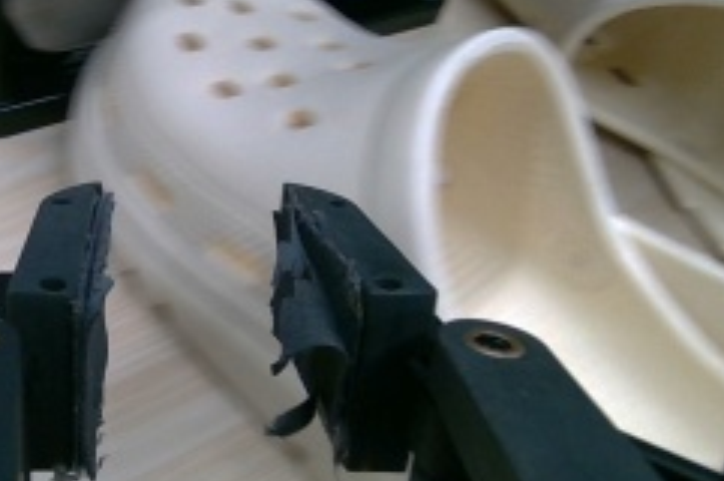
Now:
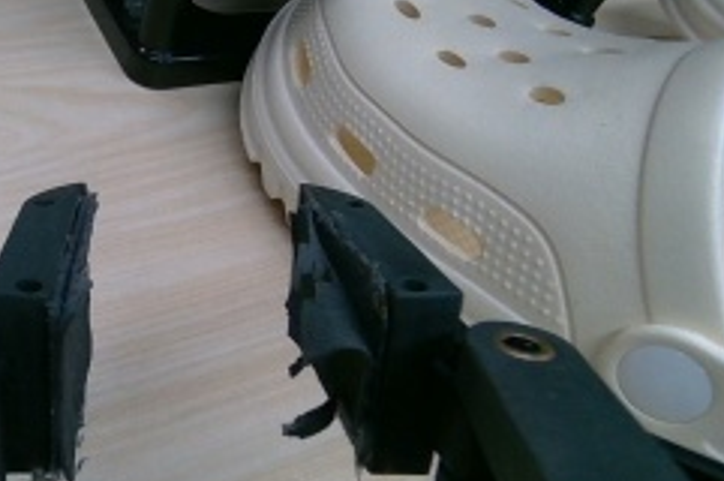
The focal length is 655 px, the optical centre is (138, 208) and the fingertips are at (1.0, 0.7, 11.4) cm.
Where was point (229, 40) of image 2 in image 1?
[63, 80]
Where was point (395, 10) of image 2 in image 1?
[176, 46]
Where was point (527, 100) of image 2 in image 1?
[279, 127]
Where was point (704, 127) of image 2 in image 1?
[411, 144]
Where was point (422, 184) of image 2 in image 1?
[207, 214]
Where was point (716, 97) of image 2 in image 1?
[417, 114]
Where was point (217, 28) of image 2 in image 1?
[51, 70]
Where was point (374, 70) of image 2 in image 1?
[154, 110]
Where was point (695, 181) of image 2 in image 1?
[405, 202]
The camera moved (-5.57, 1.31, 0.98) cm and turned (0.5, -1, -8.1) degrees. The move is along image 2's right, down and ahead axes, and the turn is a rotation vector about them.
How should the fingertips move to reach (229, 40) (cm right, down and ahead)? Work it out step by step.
In image 1: (63, 80)
Lens distortion: small
Corrected for the turn = (63, 80) rotated by (-0.5, 1, 8.1) degrees = (93, 78)
Parallax in x = 93 − 229 = -136 px
Pixels from centre = 93 − 138 = -45 px
Depth = (focal length × move right − pixels from centre × move ahead) / parallax = (655 × (-5.57) − (-45) × 0.98) / (-136) = (-3648.35 − (-44.1)) / (-136) = -3604.25 / (-136) = 26.5 cm
Right of the camera = (x − centre x) × depth / focal length = (229 − 138) × 26.5 / 655 = 3.7 cm
Down from the camera = (y − centre y) × depth / focal length = (40 − 208) × 26.5 / 655 = -6.8 cm
From the fingertips = (right, down, depth) − fingertips = (3.7, -6.8, 26.5) − (1.0, 0.7, 11.4) = (2.7, -7.5, 15.1) cm
If I closed now, would that point be between the fingertips? no
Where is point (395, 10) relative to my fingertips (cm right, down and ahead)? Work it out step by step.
In image 1: (176, 46)
Lens distortion: small
Corrected for the turn = (176, 46) rotated by (-0.5, 1, 8.1) degrees = (209, 60)
Parallax in x = 209 − 395 = -186 px
Pixels from centre = 209 − 138 = 71 px
Depth = (focal length × move right − pixels from centre × move ahead) / parallax = (655 × (-5.57) − 71 × 0.98) / (-186) = (-3648.35 − 69.58) / (-186) = -3717.93 / (-186) = 20.0 cm
Right of the camera = (x − centre x) × depth / focal length = (395 − 138) × 20.0 / 655 = 7.8 cm
Down from the camera = (y − centre y) × depth / focal length = (10 − 208) × 20.0 / 655 = -6.0 cm
From the fingertips = (right, down, depth) − fingertips = (7.8, -6.0, 20.0) − (1.0, 0.7, 11.4) = (6.8, -6.7, 8.6) cm
If I closed now, would that point be between the fingertips? no
